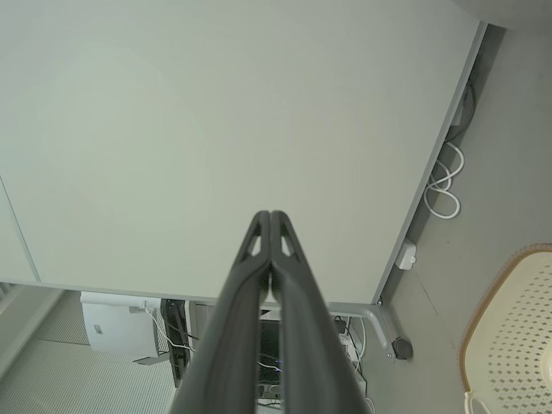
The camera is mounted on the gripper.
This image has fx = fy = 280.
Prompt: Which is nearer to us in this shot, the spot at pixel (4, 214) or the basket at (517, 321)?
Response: basket at (517, 321)

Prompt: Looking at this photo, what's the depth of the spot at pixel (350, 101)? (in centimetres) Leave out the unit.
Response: 65.0

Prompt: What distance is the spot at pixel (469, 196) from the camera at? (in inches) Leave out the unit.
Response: 26.8

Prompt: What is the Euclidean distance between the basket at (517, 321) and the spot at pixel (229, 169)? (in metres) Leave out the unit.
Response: 0.652

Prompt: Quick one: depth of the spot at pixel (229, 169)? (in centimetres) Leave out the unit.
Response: 73.4

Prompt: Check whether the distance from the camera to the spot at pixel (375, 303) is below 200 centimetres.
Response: Yes.

